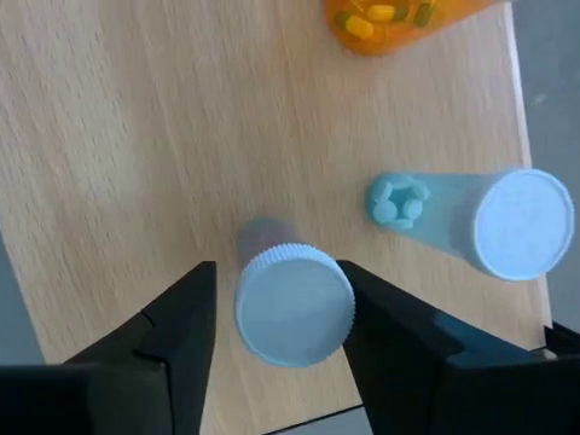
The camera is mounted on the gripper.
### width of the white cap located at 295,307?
25 mm

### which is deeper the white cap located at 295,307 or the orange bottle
The orange bottle

